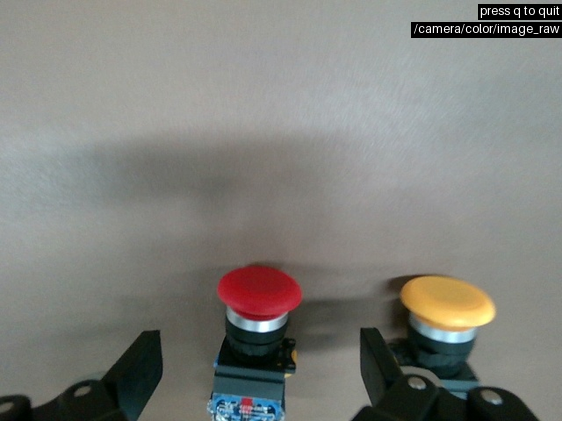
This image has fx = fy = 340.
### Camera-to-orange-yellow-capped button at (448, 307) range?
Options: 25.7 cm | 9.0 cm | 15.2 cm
15.2 cm

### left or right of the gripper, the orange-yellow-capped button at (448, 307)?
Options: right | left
right

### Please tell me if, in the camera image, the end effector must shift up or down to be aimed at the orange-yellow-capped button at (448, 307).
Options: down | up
up

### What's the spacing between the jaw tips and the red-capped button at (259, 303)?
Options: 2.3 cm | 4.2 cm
2.3 cm

